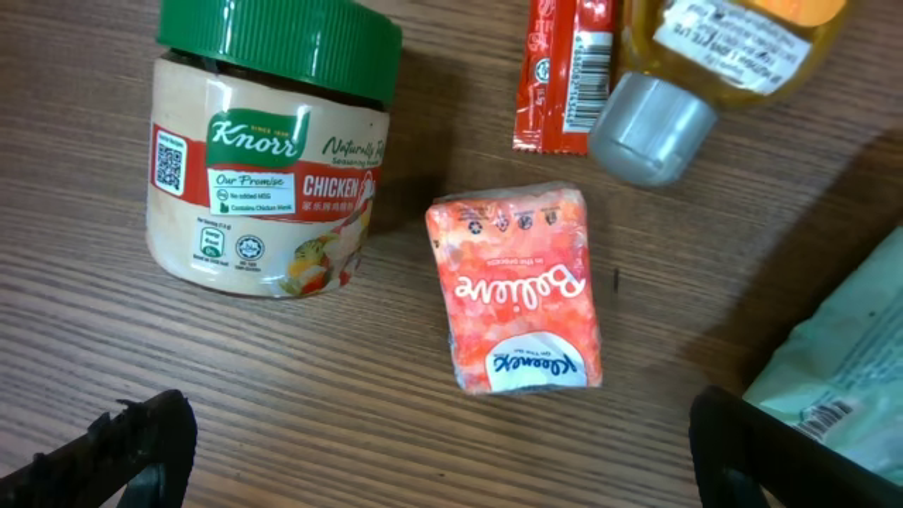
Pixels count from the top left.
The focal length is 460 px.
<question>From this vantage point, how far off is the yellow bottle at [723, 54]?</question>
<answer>4.8 inches</answer>
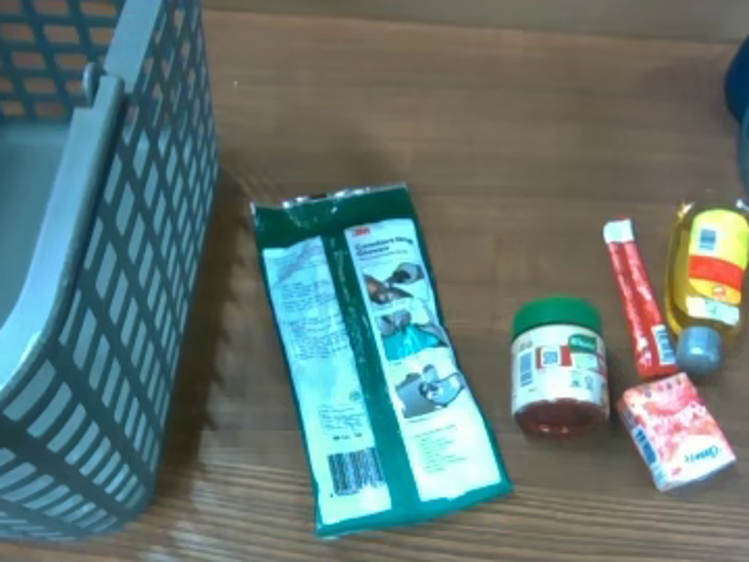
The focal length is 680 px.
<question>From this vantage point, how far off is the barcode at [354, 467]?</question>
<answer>18.7 inches</answer>
